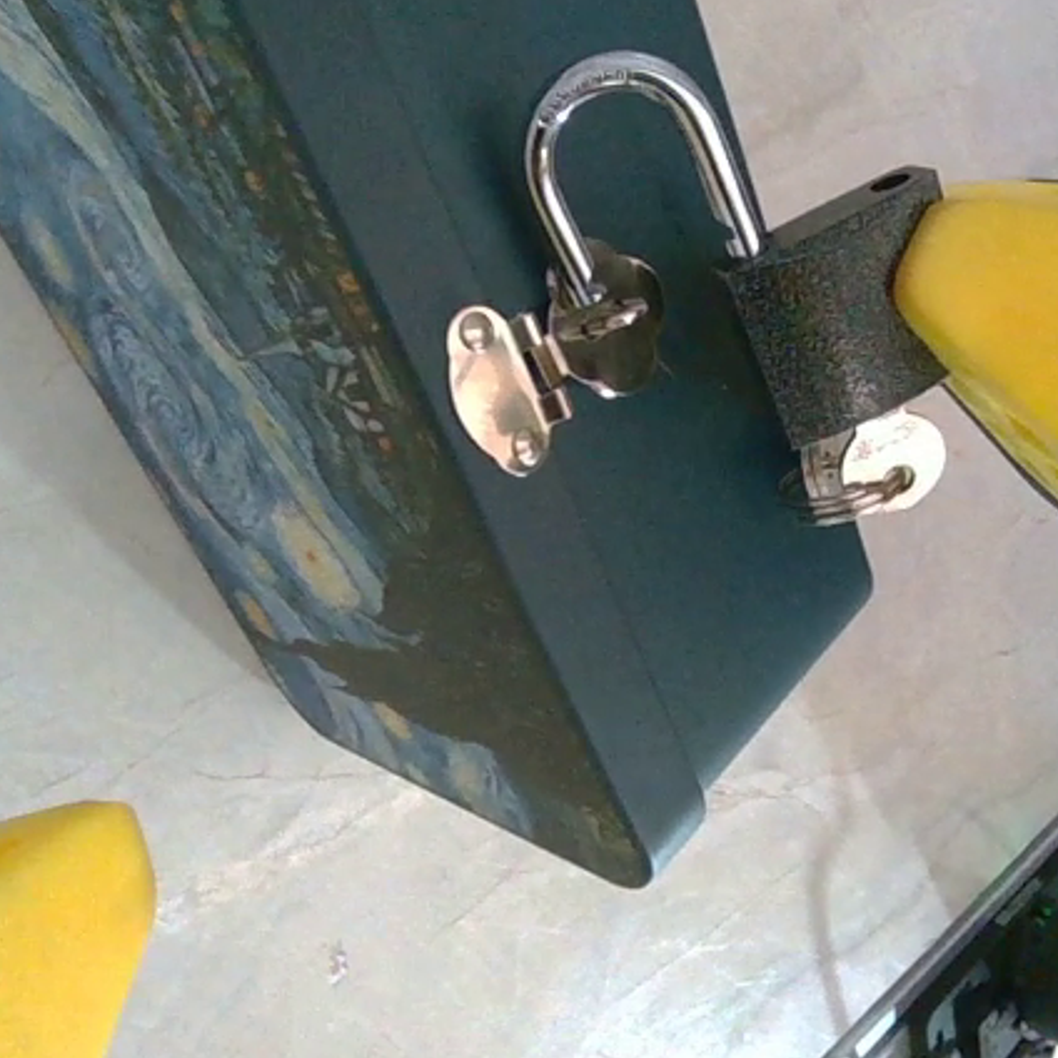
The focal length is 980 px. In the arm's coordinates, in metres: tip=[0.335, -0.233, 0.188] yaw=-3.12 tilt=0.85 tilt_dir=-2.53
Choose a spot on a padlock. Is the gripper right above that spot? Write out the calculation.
Padlock: pixel (829, 350)
Spot straight below the gripper: (112, 631)
Error right in the picture ≈ 0.049 m
Error up in the picture ≈ 0.052 m
Picture right, in the arm's axes = (cos(yaw), sin(yaw)) = (cos(-3.12), sin(-3.12)) = (-1.000, -0.022)
Picture up, in the arm's axes = (-sin(yaw), cos(yaw)) = (0.022, -1.000)
Move = error right · picture right + error up · picture up = 0.049 · (-1.000, -0.022) + 0.052 · (0.022, -1.000) = (-0.048, -0.053) m
Target = tip + move = (0.335, -0.233) + (-0.048, -0.053) = (0.287, -0.286) m
Distance to move = √((-0.048)² + (-0.053)²) = 0.072 m
Lined up (within 0.02 m)? 0.072 ≥ 0.02, so no
